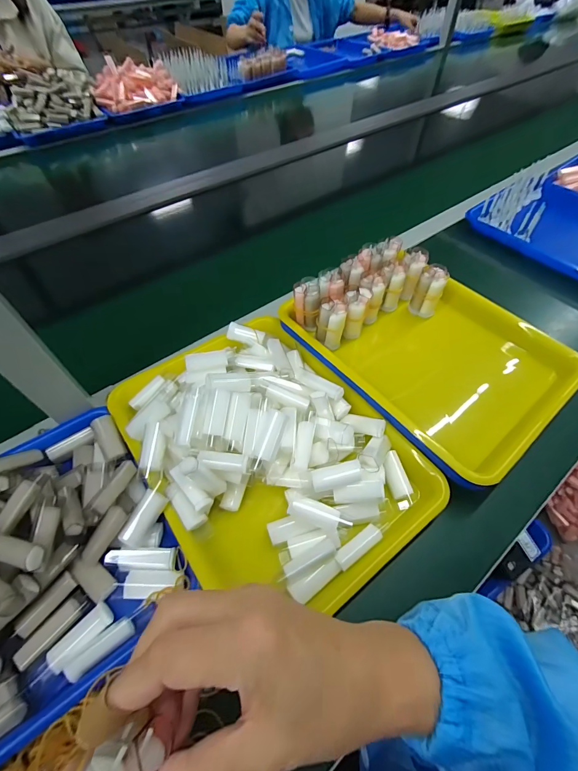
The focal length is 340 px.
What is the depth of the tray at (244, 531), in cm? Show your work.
Edge pixels: (127, 378), (345, 604)
True size ≈ 34.0 cm
Apparent size = √((345 − 127)² + (604 − 378)²) = 314 px
Distance from the camera = focal length × true size / apparent size = 340 × 34.0 / 314 = 36.8 cm
